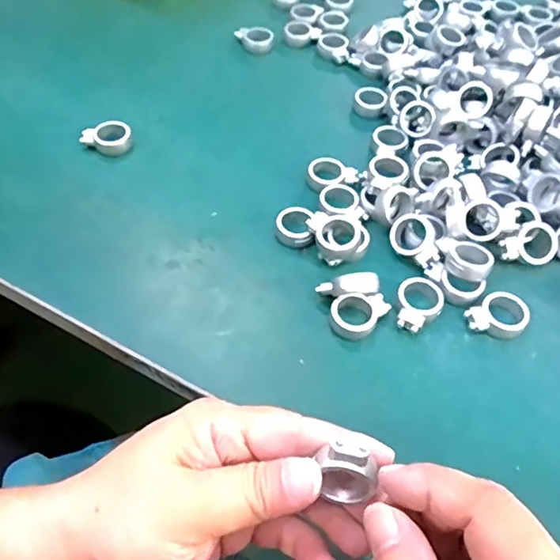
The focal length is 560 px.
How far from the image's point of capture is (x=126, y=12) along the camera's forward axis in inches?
20.60

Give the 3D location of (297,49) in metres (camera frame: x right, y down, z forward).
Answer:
(0.015, -0.197, 0.479)

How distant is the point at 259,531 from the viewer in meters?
0.242

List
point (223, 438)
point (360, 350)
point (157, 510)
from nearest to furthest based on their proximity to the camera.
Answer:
1. point (157, 510)
2. point (223, 438)
3. point (360, 350)

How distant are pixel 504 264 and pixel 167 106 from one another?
276 millimetres

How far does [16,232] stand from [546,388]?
0.317 m

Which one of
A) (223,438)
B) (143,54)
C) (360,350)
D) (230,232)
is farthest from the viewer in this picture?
(143,54)

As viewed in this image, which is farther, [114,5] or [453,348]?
[114,5]

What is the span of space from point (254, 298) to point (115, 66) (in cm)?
26.5

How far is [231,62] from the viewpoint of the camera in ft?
1.550

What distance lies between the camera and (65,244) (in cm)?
33.9

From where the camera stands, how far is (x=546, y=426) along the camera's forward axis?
0.282m

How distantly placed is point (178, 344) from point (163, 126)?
19.2 centimetres

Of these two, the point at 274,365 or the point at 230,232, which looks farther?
the point at 230,232

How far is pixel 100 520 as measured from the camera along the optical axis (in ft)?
0.656

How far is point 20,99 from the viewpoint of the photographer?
42.4cm

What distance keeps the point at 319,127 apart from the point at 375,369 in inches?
8.01

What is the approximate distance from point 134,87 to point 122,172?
0.109 m

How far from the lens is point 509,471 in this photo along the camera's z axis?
0.268 m

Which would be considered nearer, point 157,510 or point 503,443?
point 157,510

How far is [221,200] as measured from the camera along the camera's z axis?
0.372m

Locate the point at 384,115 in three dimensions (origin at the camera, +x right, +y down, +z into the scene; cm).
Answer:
(7.9, -12.5, 42.7)

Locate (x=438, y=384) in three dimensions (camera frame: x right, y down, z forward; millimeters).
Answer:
(84, 55, 295)
